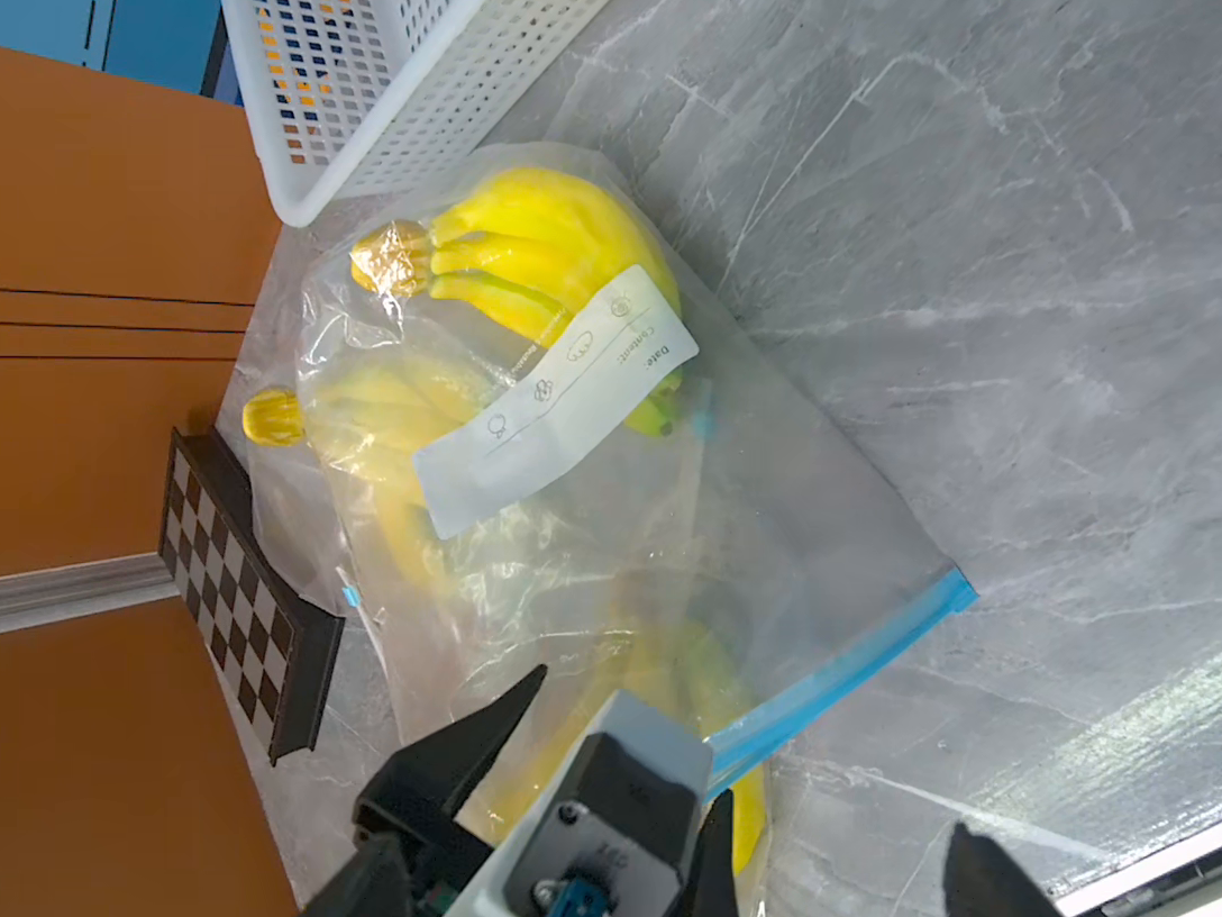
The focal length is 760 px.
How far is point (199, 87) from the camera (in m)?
0.602
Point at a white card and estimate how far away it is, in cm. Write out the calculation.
Position in the image: (623, 344)
Opposite edges: (430, 518), (669, 304)
Span in pixels = √((669 - 430)² + (518 - 304)²) = 321 px
Actual span ≈ 14.0 cm
Depth = focal length · actual span / span in pixels = 760 · 14.0 / 321 = 33.1 cm
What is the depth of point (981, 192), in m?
0.310
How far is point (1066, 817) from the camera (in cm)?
30.7
